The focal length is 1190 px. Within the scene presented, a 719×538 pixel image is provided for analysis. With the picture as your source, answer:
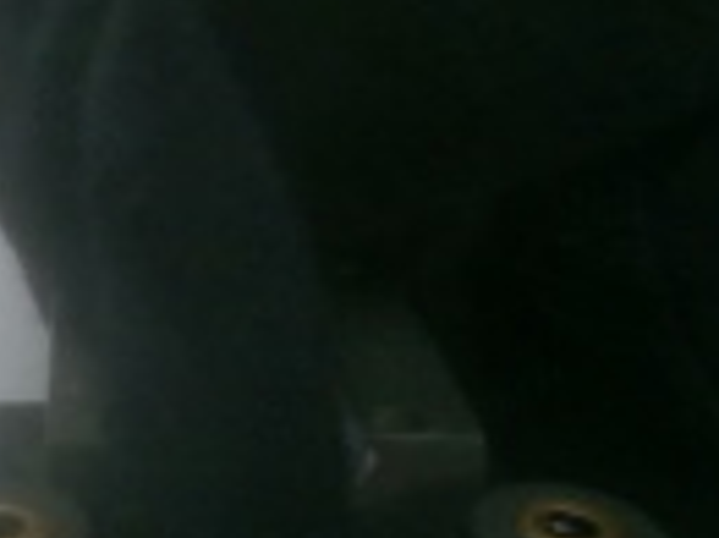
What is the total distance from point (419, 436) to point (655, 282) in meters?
0.027

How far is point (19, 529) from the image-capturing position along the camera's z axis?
73 mm

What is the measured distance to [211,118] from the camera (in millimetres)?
85

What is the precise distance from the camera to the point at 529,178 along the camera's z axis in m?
0.096

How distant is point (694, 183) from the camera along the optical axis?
100 millimetres

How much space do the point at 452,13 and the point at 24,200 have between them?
4.3 centimetres

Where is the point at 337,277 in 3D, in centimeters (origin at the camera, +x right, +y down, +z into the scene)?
(-0.2, 0.1, 10.3)

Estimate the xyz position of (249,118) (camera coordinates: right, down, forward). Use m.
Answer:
(-0.008, -0.011, 0.087)

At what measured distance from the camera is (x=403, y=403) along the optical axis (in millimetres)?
88

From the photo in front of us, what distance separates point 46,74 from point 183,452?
0.037 m

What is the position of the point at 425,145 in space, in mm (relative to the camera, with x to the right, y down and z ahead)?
(4, -9, 92)

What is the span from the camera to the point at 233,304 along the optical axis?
0.083 meters

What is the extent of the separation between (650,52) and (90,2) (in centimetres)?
4.2

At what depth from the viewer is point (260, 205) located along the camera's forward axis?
0.085 metres

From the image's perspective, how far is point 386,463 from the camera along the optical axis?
84 millimetres

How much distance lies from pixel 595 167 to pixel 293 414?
0.034 m

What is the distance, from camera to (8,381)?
146mm

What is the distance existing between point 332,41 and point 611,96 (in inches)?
0.84
